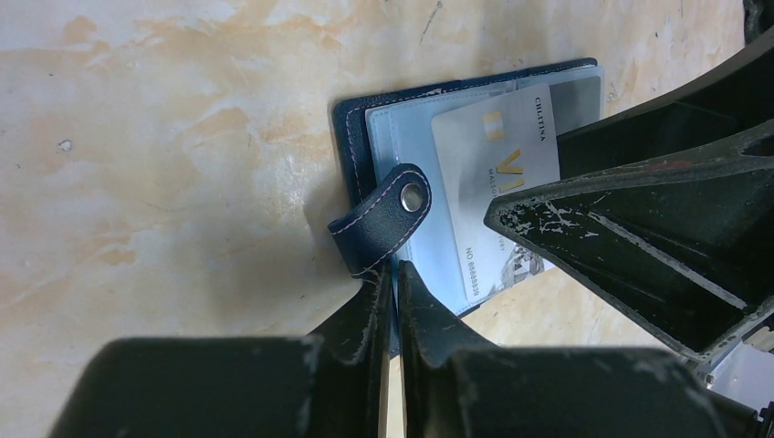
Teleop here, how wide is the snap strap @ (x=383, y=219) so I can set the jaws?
0.020 m
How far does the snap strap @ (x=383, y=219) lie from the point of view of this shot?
0.127 m
